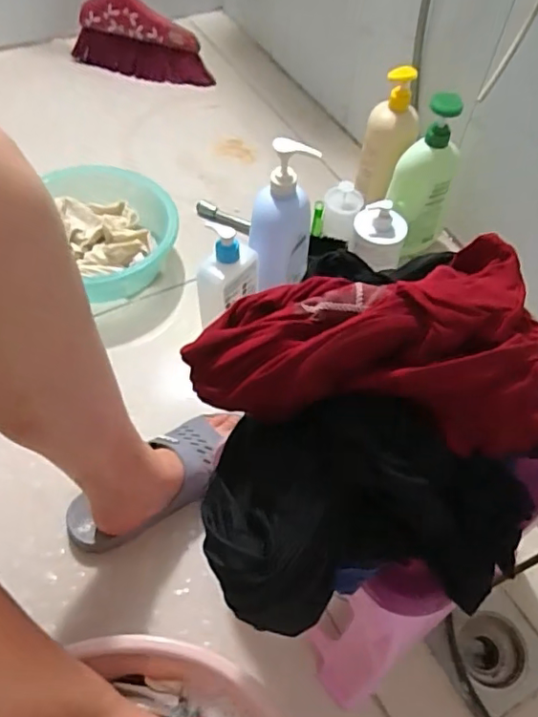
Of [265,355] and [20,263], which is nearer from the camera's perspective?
[265,355]

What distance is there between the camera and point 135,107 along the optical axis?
1275 millimetres

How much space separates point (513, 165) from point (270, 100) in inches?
24.88

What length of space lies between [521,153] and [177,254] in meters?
0.562

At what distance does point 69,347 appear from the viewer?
425mm

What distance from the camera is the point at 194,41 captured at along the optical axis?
4.115 feet

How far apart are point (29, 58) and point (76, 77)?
105mm

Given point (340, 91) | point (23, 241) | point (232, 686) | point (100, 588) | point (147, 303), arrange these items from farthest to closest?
point (340, 91), point (147, 303), point (100, 588), point (232, 686), point (23, 241)

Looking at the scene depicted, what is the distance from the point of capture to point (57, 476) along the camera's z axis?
742mm

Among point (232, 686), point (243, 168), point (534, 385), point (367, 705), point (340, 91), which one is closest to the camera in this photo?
point (534, 385)

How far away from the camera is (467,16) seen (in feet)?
2.757

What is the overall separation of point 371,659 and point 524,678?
0.866 ft

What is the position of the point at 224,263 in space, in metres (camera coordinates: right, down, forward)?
(-0.060, -0.129, 0.763)

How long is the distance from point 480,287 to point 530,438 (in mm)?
100

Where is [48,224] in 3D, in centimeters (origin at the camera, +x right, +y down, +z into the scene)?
(-13.9, -8.4, 36.5)

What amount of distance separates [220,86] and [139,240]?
0.550m

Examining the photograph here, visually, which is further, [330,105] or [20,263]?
[330,105]

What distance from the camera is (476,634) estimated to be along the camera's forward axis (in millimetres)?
660

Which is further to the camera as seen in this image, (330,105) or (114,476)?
(330,105)

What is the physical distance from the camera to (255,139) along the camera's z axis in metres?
1.243

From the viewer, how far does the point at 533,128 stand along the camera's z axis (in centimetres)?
78.9

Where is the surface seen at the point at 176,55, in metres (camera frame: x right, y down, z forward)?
(-0.198, -0.654, 1.249)

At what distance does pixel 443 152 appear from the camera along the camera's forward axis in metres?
0.831
